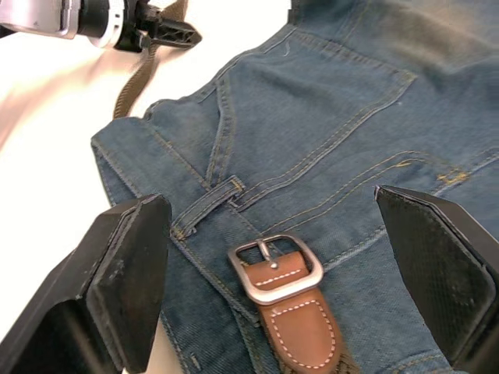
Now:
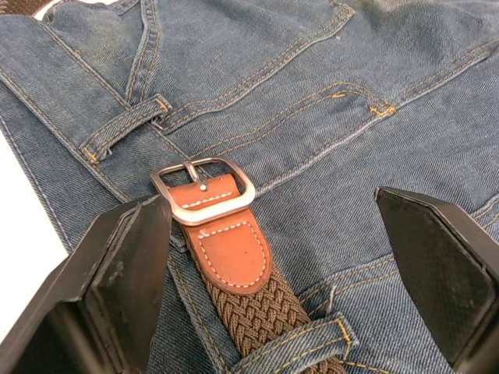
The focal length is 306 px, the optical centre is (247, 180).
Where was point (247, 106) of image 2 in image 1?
[312, 180]
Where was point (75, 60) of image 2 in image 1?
[167, 150]
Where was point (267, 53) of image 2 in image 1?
[329, 126]
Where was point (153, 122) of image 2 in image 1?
[229, 201]
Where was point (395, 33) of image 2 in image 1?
[462, 93]
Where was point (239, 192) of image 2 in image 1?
[307, 269]
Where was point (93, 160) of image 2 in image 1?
[181, 236]
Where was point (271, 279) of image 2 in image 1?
[341, 361]
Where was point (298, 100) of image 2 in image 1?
[361, 172]
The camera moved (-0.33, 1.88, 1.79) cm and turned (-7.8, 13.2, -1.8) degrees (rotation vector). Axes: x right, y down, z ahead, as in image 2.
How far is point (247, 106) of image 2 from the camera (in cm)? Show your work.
Same point in image 1: (312, 180)
Lens distortion: small
Without the rotation = (312, 180) rotated by (7.8, -13.2, 1.8) degrees = (241, 139)
Parallax in y = 139 - 106 = 33 px
Pixels from centre = 139 - 180 = -41 px
Depth = (focal length * move down - pixels from centre * move ahead) / parallax = (306 * 1.88 - (-41) * 1.79) / 33 = (575.28 - (-73.39)) / 33 = 648.67 / 33 = 19.7 cm
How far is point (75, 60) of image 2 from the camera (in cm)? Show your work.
Same point in image 1: (167, 150)
Lens distortion: small
Without the rotation = (167, 150) rotated by (7.8, -13.2, 1.8) degrees = (84, 98)
Parallax in y = 98 - 60 = 38 px
Pixels from centre = 98 - 180 = -82 px
Depth = (focal length * move down - pixels from centre * move ahead) / parallax = (306 * 1.88 - (-82) * 1.79) / 38 = (575.28 - (-146.78)) / 38 = 722.06 / 38 = 19.0 cm
